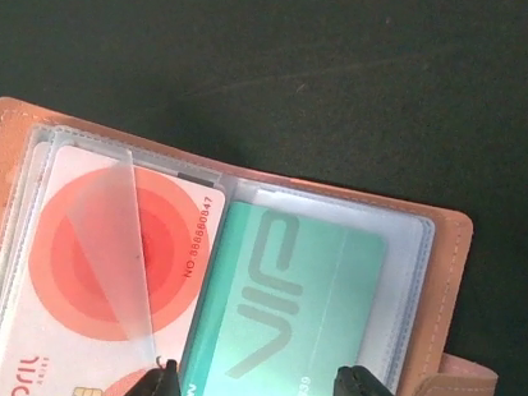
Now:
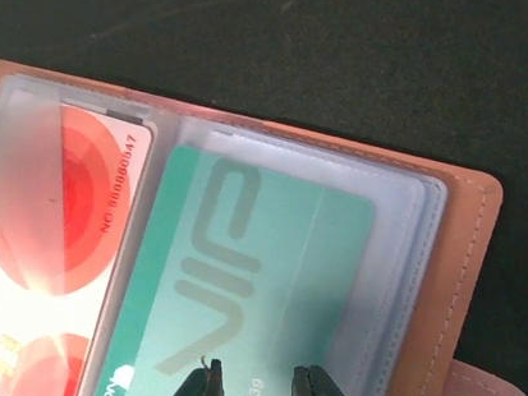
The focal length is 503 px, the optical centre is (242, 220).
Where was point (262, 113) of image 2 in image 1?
[285, 170]
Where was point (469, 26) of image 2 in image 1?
[440, 104]
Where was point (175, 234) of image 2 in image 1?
[233, 271]
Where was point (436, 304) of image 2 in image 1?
[432, 309]
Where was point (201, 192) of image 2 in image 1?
[250, 238]
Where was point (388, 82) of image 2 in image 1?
[383, 147]
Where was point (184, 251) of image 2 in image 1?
[243, 281]
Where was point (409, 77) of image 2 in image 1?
[399, 143]
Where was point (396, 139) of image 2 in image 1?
[393, 190]
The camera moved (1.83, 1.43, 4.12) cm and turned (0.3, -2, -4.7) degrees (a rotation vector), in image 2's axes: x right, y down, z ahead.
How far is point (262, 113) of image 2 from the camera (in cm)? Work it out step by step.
Match in image 1: (285, 170)
Lens distortion: small
Corrected for the turn = (285, 170) rotated by (-0.3, 2, 4.7) degrees = (307, 177)
Parallax in y = 177 - 113 = 64 px
Pixels from centre = 177 - 220 = -43 px
Depth = (focal length * move down - pixels from centre * move ahead) / parallax = (503 * 1.43 - (-43) * 4.12) / 64 = (719.29 - (-177.16)) / 64 = 896.45 / 64 = 14.0 cm
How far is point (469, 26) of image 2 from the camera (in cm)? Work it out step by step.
Match in image 1: (440, 104)
Lens distortion: small
Corrected for the turn = (440, 104) rotated by (-0.3, 2, 4.7) degrees = (469, 123)
Parallax in y = 123 - 26 = 97 px
Pixels from centre = 123 - 220 = -97 px
Depth = (focal length * move down - pixels from centre * move ahead) / parallax = (503 * 1.43 - (-97) * 4.12) / 97 = (719.29 - (-399.64)) / 97 = 1118.93 / 97 = 11.5 cm
